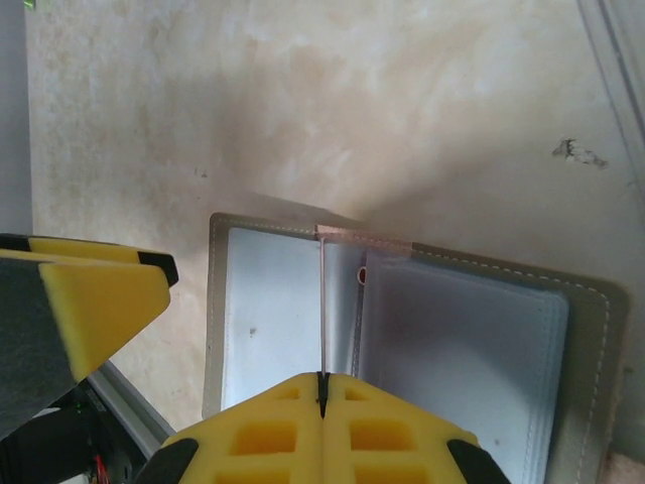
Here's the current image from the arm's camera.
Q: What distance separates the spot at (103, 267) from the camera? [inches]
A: 4.8 inches
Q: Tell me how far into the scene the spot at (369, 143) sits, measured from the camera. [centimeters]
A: 14.3 centimeters
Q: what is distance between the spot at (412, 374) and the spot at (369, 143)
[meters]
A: 0.082 meters
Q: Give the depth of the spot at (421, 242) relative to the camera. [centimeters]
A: 13.1 centimeters
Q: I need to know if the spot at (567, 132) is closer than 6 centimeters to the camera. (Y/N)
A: N
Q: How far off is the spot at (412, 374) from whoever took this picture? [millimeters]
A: 131 millimeters
